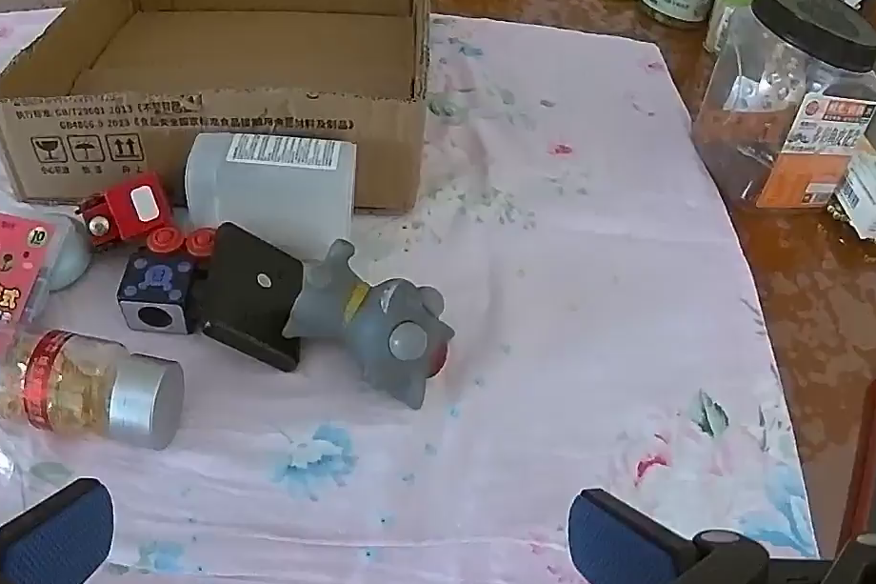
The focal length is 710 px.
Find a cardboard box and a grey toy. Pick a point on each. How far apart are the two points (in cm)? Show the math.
Cardboard box: at (300, 30), depth ~ 52.5 cm
Grey toy: at (390, 323), depth ~ 30.6 cm
Difference in the image plane ~ 23.8 cm
Depth difference = 52.5 - 30.6 = 21.9 cm
Distance = sqrt(difference in the image plane**2 + depth difference**2) = sqrt(23.8**2 + 21.9**2) = 32.3 cm
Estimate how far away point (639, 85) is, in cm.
51.0
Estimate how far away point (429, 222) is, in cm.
40.1
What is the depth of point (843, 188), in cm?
40.5
